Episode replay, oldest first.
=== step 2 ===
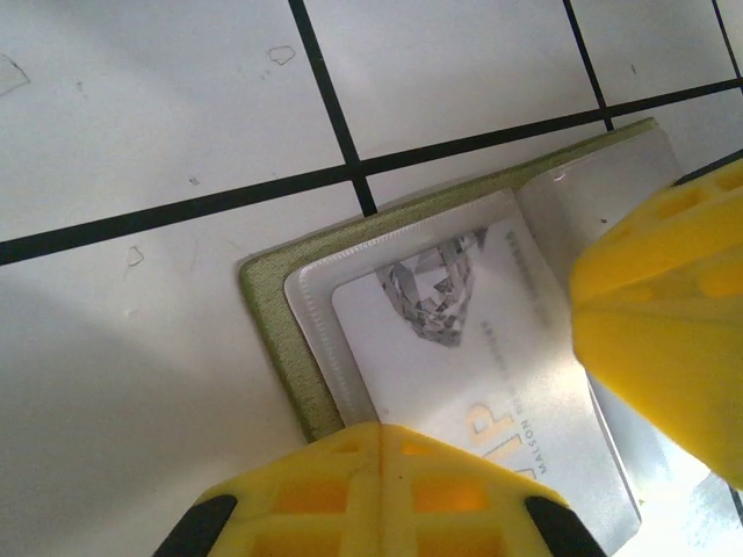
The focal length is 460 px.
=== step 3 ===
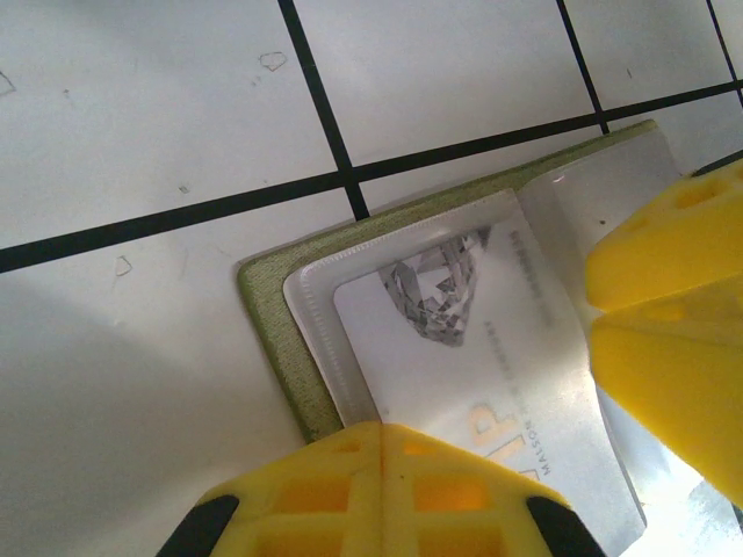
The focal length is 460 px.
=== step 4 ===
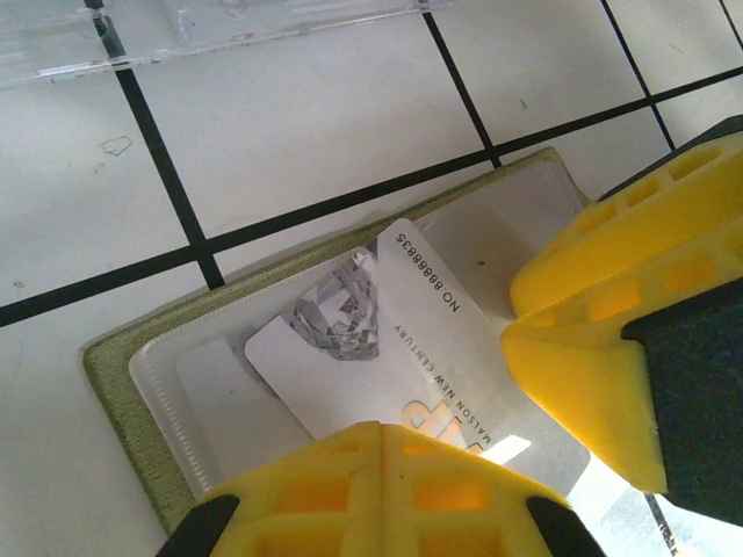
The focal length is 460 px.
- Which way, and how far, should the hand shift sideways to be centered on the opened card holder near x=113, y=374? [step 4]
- Left: 5.6 cm
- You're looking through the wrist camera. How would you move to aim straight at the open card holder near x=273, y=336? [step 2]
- Left: 2.1 cm and up: 2.0 cm
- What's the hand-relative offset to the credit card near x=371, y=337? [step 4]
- Left: 0.1 cm, up: 1.0 cm and forward: 2.7 cm
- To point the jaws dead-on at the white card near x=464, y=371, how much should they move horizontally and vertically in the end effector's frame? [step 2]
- Right: 2.0 cm and up: 0.7 cm
